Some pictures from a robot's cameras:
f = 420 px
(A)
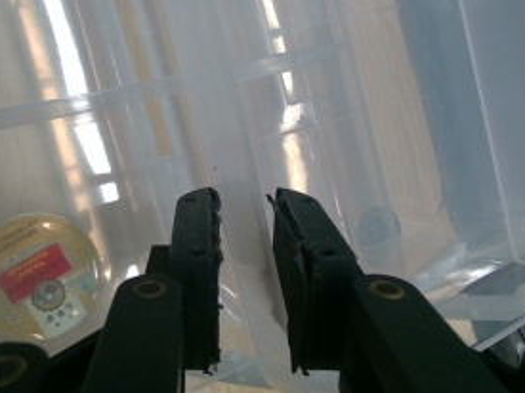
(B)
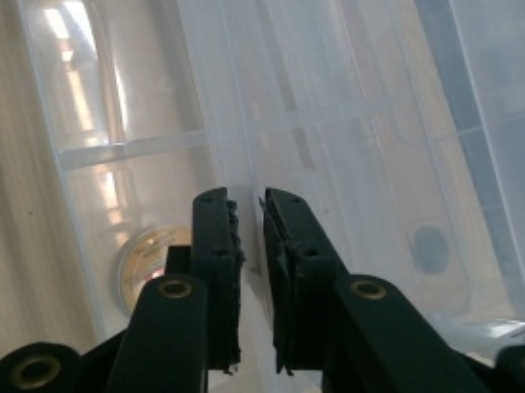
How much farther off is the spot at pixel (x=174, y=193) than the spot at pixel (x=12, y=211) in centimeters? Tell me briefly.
5.4 cm more distance.
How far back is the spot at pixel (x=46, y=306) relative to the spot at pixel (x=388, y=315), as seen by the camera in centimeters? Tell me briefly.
My estimate is 17.7 cm.
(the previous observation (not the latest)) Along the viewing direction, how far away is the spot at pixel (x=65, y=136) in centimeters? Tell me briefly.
About 24.4 cm.
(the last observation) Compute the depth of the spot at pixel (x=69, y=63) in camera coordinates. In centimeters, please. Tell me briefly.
Roughly 27.0 cm.
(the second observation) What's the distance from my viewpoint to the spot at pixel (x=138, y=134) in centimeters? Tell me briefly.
Maybe 28.8 cm.
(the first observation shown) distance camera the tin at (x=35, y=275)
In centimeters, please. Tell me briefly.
Close to 22.5 cm.
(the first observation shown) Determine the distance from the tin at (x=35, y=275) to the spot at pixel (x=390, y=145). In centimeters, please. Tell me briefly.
I get 29.3 cm.
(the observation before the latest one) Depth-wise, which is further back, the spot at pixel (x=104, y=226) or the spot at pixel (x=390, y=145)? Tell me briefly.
It's the spot at pixel (x=390, y=145).
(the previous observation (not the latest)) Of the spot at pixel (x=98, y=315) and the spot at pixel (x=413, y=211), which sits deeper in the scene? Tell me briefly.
My answer is the spot at pixel (x=413, y=211).
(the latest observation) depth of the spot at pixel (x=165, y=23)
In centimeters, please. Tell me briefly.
Maybe 31.0 cm.
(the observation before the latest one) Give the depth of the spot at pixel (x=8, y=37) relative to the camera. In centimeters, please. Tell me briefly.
22.9 cm from the camera.
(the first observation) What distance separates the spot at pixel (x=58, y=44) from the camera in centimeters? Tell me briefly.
24.3 cm or so.
